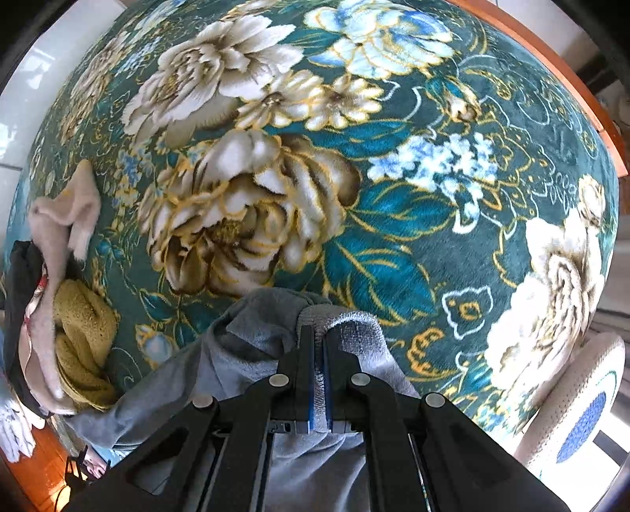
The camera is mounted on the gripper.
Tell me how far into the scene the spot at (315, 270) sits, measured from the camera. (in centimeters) 20.5 centimeters
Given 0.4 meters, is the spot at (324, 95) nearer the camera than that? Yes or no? Yes
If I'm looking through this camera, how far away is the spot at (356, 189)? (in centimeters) 19.7 centimeters
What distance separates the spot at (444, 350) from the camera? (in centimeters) 19.1 centimeters
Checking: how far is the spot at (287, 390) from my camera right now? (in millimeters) 74 millimeters
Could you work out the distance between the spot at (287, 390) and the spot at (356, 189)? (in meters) 0.170 meters
